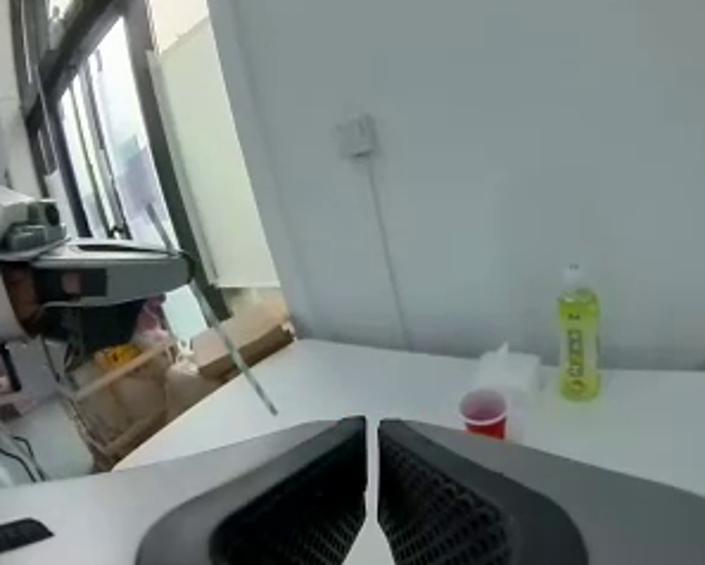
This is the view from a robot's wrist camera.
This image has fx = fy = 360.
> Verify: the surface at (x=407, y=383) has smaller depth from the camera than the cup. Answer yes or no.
no
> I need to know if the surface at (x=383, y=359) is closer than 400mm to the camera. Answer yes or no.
no
